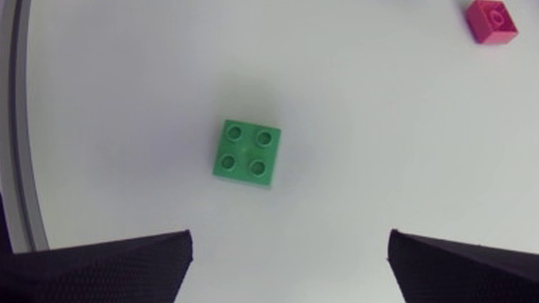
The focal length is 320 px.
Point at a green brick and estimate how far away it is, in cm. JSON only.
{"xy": [248, 142], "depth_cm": 17.0}
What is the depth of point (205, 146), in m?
0.188
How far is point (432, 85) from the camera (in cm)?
20.4
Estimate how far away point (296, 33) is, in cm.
20.7
